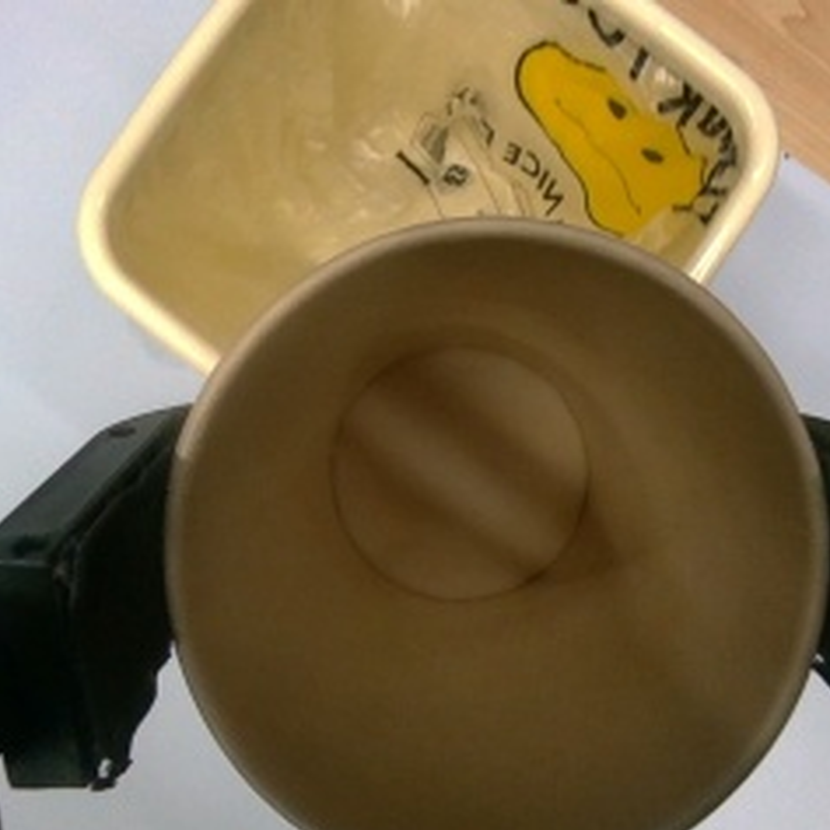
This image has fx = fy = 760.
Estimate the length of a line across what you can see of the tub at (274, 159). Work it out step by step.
Physical size ≈ 18.9 cm
Edge pixels: (81, 209), (753, 86)
Size in the image = √((753 − 81)² + (209 − 86)²) = 683 px
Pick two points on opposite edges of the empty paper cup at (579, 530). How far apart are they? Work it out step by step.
Physical size ≈ 6.8 cm
Edge pixels: (169, 530), (824, 530)
Size in the image = 824 − 169 = 655 px
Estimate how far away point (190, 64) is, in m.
0.212
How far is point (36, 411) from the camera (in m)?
0.351
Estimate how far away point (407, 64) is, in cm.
30.1
